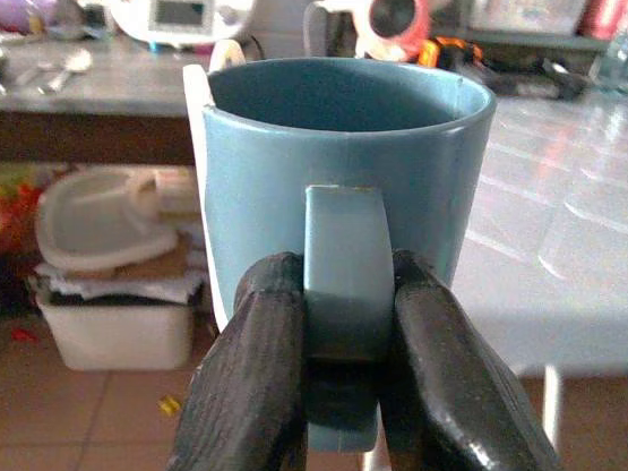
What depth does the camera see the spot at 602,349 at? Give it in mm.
around 237 mm
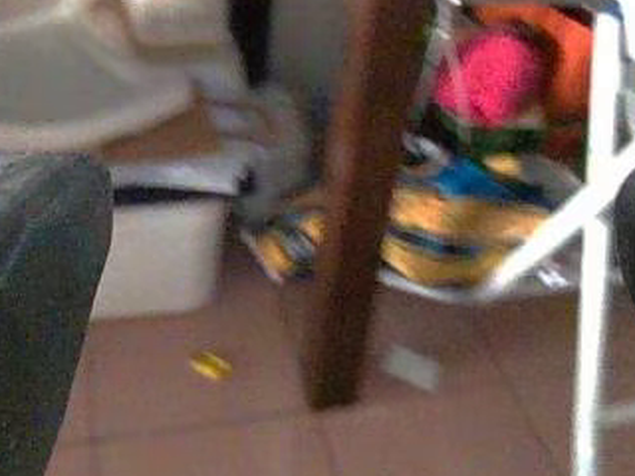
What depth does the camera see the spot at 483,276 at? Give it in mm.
around 1044 mm
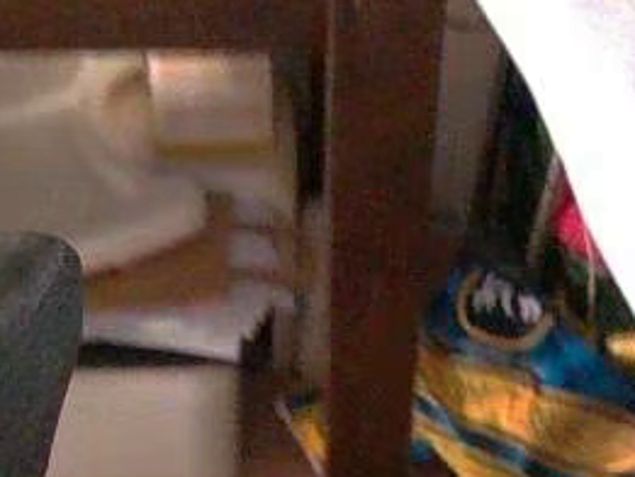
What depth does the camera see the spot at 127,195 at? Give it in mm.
around 1009 mm
